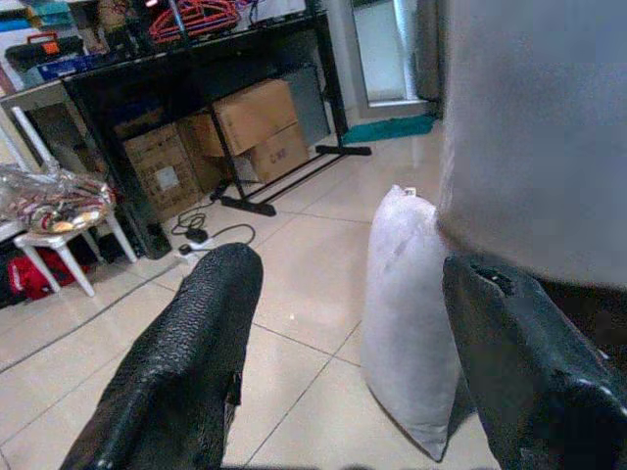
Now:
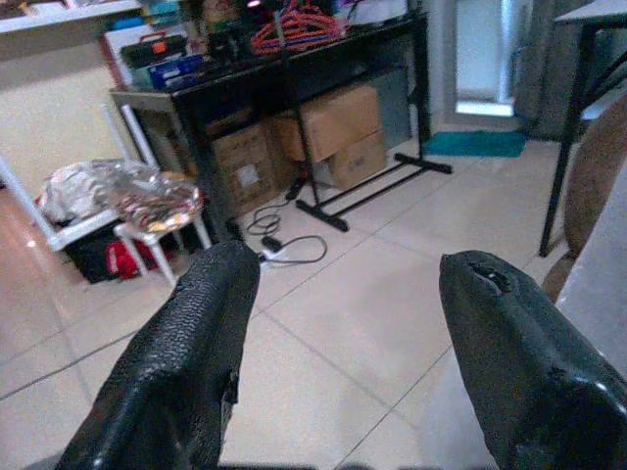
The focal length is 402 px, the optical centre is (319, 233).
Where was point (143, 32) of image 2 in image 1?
[31, 33]
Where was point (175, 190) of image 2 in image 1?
[81, 186]
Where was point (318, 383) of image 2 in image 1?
[256, 349]
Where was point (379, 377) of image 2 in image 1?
[319, 331]
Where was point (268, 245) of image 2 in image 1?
[194, 237]
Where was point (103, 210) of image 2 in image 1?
[2, 224]
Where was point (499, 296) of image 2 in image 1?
on the gripper
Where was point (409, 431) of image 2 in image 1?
[355, 372]
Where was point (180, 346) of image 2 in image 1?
on the gripper
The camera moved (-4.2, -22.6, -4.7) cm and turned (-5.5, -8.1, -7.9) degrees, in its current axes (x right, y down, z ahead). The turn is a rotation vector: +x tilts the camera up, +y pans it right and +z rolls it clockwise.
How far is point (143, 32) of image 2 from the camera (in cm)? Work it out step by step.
Same point in image 1: (31, 33)
Lens distortion: small
With the camera's turn undone = (31, 33) rotated by (5.5, 8.1, 7.9) degrees = (127, -32)
Shift in y = -32 - 32 = -64 px
Pixels from centre = -32 - 233 = -265 px
Depth = (focal length * move down - pixels from centre * move ahead) / shift = (402 * (-22.6) - (-265) * (-4.7)) / (-64) = (-9085.2 - 1245.5) / (-64) = -10330.7 / (-64) = 161.4 cm
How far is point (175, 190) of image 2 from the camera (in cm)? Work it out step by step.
Same point in image 1: (81, 186)
Lens distortion: small
With the camera's turn undone = (81, 186) rotated by (5.5, 8.1, 7.9) degrees = (159, 124)
Shift in y = 124 - 190 = -66 px
Pixels from centre = 124 - 233 = -109 px
Depth = (focal length * move down - pixels from centre * move ahead) / shift = (402 * (-22.6) - (-109) * (-4.7)) / (-66) = (-9085.2 - 512.3) / (-66) = -9597.5 / (-66) = 145.4 cm
